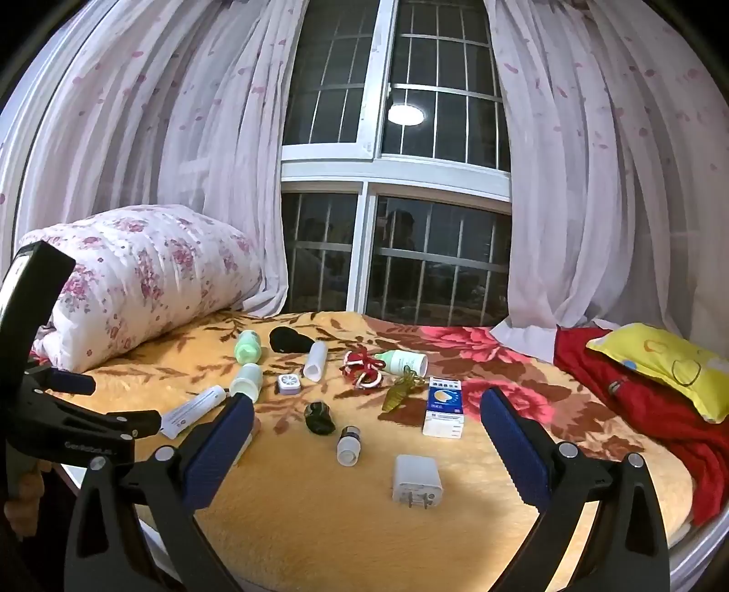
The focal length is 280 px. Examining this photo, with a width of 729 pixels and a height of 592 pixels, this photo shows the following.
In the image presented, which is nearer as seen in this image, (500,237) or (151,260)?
(151,260)

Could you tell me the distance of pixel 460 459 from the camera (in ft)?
0.904

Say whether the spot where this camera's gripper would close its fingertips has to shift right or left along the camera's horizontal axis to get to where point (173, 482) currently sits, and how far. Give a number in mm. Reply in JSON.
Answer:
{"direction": "left", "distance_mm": 53}

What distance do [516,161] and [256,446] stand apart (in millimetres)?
789

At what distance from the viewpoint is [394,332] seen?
2.496ft

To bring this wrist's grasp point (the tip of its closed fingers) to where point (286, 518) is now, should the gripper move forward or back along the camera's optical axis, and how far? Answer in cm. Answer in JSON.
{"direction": "forward", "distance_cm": 3.3}

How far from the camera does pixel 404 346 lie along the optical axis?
65.8cm

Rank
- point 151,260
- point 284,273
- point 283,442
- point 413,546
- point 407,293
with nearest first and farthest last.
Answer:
point 413,546
point 283,442
point 151,260
point 284,273
point 407,293

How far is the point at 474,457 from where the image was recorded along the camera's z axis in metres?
0.278

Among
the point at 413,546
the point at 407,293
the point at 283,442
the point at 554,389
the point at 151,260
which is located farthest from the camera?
the point at 407,293

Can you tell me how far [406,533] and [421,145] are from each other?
3.229 ft

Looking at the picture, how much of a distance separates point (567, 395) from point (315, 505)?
50.3cm

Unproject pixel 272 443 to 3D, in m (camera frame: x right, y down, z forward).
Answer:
(-0.097, 0.130, 0.255)

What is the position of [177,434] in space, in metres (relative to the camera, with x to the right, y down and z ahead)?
(-0.196, 0.122, 0.222)

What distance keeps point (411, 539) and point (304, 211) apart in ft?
3.112

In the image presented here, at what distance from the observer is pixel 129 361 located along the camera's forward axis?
0.358 metres

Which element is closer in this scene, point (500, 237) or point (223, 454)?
point (223, 454)

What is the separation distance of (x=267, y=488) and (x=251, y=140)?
891mm

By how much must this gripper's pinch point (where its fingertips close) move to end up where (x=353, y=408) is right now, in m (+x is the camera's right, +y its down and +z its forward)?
(-0.021, 0.096, 0.261)

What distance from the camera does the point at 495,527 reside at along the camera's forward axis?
16.0cm

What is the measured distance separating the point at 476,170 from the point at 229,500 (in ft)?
2.715

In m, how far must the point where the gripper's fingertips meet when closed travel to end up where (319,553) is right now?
0.130

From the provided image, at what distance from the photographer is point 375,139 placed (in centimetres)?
65.5

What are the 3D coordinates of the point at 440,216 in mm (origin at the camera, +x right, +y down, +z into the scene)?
(234, -321, 839)

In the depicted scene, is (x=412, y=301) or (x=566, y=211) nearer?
(x=566, y=211)

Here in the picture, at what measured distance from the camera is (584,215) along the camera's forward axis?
22.64 inches

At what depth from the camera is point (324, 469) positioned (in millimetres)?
226
